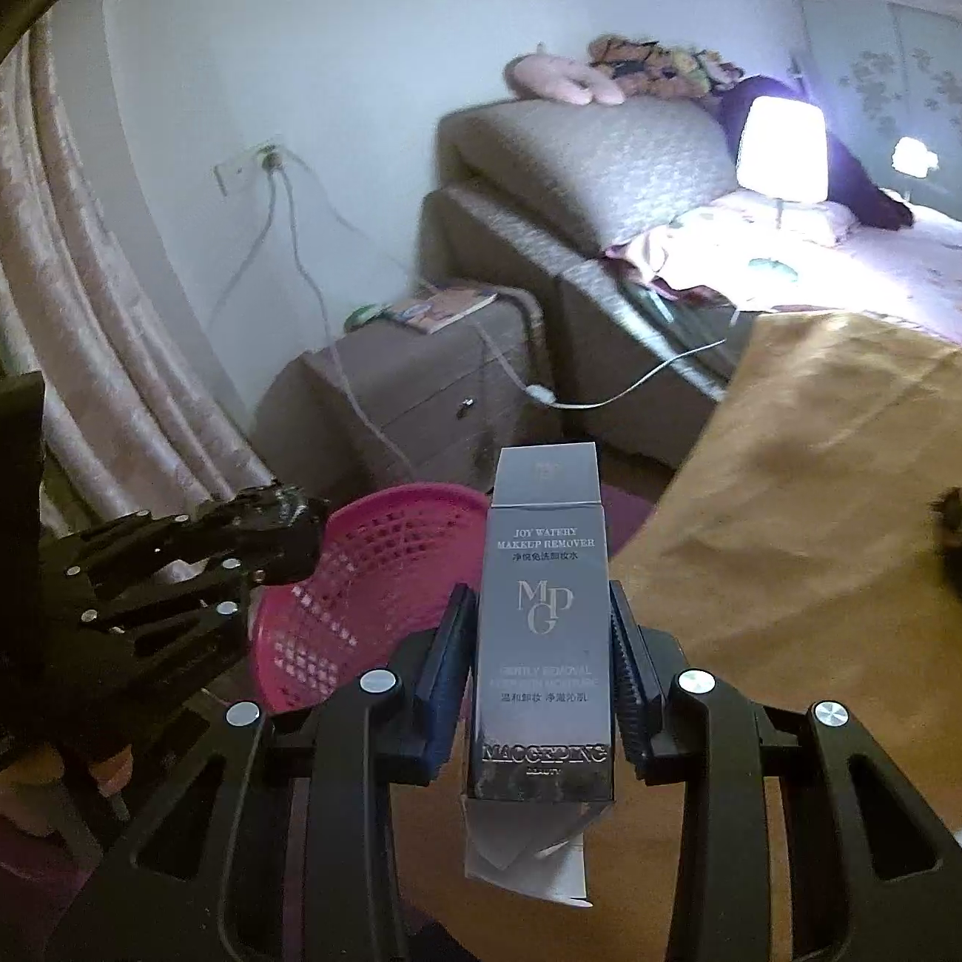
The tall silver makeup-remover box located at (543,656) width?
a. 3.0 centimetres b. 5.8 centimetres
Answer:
a. 3.0 centimetres
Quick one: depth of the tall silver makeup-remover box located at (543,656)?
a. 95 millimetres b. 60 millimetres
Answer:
a. 95 millimetres
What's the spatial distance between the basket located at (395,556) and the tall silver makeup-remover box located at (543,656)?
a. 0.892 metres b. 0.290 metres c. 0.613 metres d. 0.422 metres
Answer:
b. 0.290 metres
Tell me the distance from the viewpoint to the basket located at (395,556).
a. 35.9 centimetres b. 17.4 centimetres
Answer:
a. 35.9 centimetres
